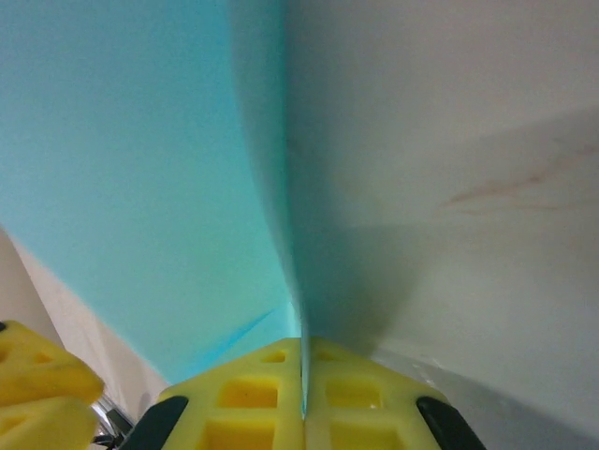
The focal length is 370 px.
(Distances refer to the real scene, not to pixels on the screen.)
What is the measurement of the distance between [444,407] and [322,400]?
2.0 centimetres

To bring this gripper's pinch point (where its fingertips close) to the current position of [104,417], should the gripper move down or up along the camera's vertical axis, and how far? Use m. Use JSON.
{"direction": "down", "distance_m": 0.210}

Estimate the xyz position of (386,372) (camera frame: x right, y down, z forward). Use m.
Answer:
(0.017, 0.029, 0.072)

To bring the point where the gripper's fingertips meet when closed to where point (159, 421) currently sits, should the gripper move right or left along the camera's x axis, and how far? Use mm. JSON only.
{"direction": "left", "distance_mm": 23}

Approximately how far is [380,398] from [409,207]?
0.119 feet

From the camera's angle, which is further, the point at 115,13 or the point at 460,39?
the point at 115,13

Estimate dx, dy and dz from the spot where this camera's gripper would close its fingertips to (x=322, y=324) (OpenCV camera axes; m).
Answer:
(0.005, -0.006, 0.007)

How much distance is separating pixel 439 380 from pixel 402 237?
3.4 cm

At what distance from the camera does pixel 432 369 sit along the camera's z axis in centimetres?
8.0

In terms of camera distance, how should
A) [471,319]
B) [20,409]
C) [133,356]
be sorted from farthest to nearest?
[133,356]
[20,409]
[471,319]

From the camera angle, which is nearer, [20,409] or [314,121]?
[314,121]

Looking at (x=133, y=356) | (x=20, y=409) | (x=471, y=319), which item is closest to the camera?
(x=471, y=319)

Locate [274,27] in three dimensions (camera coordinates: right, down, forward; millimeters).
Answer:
(-5, -39, 73)

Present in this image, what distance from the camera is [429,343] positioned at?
0.078 meters

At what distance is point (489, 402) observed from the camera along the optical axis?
7.4cm

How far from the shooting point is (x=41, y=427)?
0.302ft

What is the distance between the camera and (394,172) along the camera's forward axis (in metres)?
0.069

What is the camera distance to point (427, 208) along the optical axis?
6.7 centimetres

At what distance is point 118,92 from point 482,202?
9.3 cm

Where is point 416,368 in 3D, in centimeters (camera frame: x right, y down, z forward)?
(2.7, 3.3, 8.4)

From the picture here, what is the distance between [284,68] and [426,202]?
3.9 centimetres

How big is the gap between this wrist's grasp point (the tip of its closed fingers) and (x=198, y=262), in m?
0.045

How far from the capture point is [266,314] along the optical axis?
0.113 meters

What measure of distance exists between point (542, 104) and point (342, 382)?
0.057m

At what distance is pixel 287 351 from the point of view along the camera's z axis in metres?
0.082

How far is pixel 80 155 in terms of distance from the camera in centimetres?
12.0

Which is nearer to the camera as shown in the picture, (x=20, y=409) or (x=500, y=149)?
(x=500, y=149)
